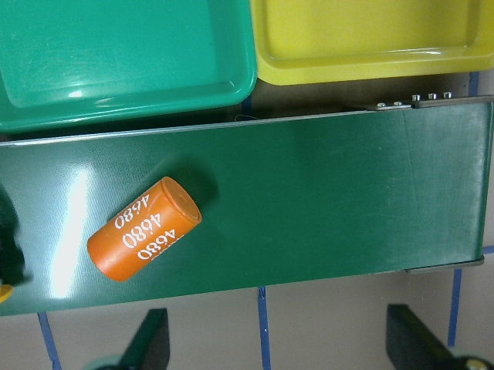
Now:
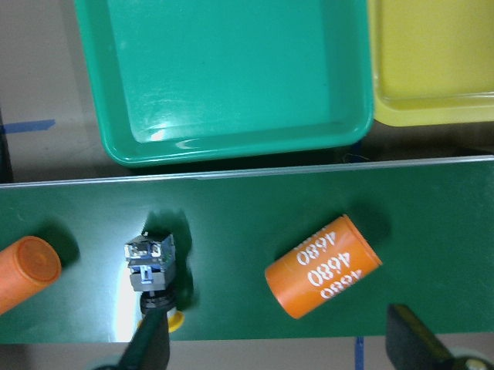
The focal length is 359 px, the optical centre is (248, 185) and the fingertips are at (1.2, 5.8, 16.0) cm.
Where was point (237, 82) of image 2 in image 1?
[119, 41]
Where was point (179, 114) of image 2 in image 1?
[59, 76]
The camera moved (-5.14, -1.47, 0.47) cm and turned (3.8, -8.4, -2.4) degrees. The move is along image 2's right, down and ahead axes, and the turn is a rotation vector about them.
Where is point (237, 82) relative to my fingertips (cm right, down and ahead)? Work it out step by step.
In image 1: (119, 41)
Lens distortion: small
With the camera's turn undone = (119, 41) rotated by (-3.8, 8.4, 2.4) degrees = (183, 69)
Disparity in x = 183 - 237 = -54 px
Pixels from centre = 183 - 248 = -65 px
Depth = (focal length × move right - pixels from centre × move ahead) / disparity = (359 × (-5.14) - (-65) × 0.47) / (-54) = (-1845.26 - (-30.55)) / (-54) = -1814.71 / (-54) = 33.6 cm
Right of the camera = (x - centre x) × depth / focal length = (237 - 248) × 33.6 / 359 = -1.0 cm
Down from the camera = (y - centre y) × depth / focal length = (82 - 185) × 33.6 / 359 = -9.6 cm
Offset = (right, down, depth) - fingertips = (-1.0, -9.6, 33.6) - (1.2, 5.8, 16.0) = (-2.2, -15.4, 17.6) cm
Between the fingers? no
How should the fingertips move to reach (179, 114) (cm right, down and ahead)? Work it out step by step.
In image 1: (59, 76)
Lens distortion: small
With the camera's turn undone = (59, 76) rotated by (-3.8, 8.4, 2.4) degrees = (128, 101)
Disparity in x = 128 - 179 = -51 px
Pixels from centre = 128 - 248 = -120 px
Depth = (focal length × move right - pixels from centre × move ahead) / disparity = (359 × (-5.14) - (-120) × 0.47) / (-51) = (-1845.26 - (-56.4)) / (-51) = -1788.86 / (-51) = 35.1 cm
Right of the camera = (x - centre x) × depth / focal length = (179 - 248) × 35.1 / 359 = -6.7 cm
Down from the camera = (y - centre y) × depth / focal length = (114 - 185) × 35.1 / 359 = -6.9 cm
Offset = (right, down, depth) - fingertips = (-6.7, -6.9, 35.1) - (1.2, 5.8, 16.0) = (-7.9, -12.7, 19.1) cm
Between the fingers? no
